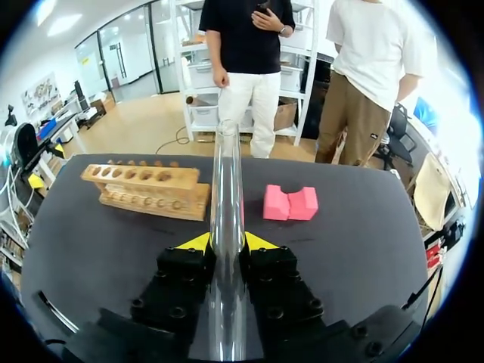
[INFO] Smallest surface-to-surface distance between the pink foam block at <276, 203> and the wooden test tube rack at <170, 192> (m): 0.09
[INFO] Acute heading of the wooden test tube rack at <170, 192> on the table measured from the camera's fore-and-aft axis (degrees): 87
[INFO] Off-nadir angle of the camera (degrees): 40
